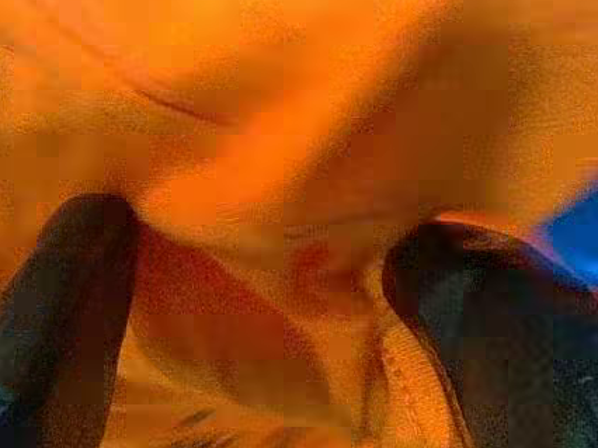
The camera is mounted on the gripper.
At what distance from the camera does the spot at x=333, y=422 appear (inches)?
About 4.8in
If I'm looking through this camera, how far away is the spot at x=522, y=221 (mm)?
About 88mm
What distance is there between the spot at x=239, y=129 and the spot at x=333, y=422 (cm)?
About 7.4cm
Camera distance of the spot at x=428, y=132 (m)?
About 0.076m
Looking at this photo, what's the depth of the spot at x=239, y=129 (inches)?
About 2.9in
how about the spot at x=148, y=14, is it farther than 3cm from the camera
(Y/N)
Y
